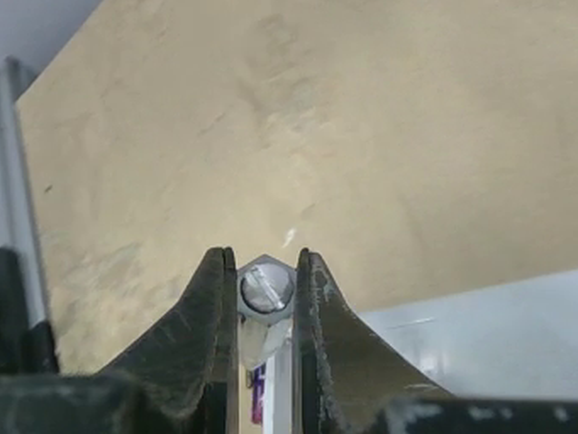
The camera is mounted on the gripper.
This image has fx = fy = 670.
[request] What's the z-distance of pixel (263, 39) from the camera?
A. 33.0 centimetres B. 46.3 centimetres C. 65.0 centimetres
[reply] A
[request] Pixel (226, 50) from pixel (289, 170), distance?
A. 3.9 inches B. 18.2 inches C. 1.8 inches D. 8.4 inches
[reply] A
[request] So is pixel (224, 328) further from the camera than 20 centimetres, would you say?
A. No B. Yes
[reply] A
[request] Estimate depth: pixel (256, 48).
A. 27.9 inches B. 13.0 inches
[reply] B
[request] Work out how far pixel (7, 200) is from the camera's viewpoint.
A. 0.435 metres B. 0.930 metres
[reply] A
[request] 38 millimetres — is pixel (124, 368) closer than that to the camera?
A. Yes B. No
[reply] B
